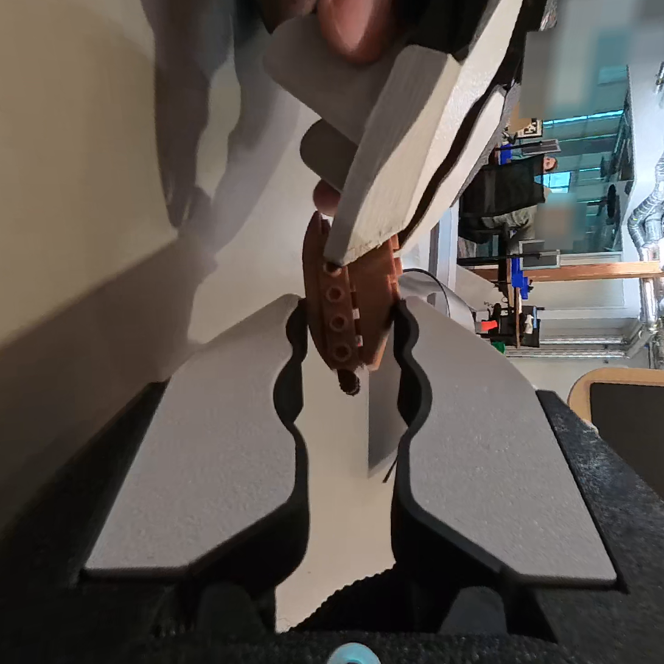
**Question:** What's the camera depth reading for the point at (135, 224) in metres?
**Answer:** ~0.135m

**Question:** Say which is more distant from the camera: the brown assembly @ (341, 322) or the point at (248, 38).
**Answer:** the point at (248, 38)

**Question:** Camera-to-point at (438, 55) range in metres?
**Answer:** ~0.114m

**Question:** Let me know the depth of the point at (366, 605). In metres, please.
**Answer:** ~0.137m

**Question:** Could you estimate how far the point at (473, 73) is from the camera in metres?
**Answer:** ~0.125m

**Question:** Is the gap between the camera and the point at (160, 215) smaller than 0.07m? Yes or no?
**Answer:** no

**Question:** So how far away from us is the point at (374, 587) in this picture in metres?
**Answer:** ~0.139m

